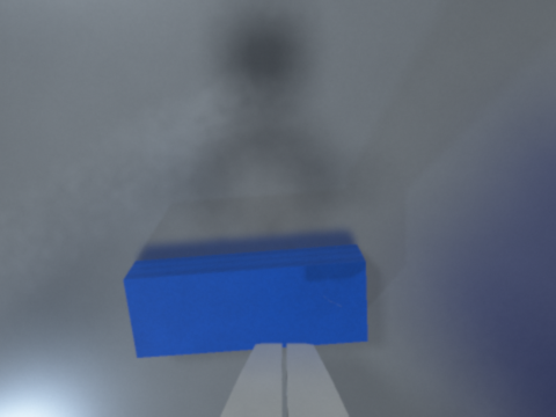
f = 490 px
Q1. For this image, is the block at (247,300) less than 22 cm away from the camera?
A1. yep

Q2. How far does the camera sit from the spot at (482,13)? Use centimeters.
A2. 12 cm

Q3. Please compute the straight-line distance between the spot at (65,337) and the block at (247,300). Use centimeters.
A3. 6 cm

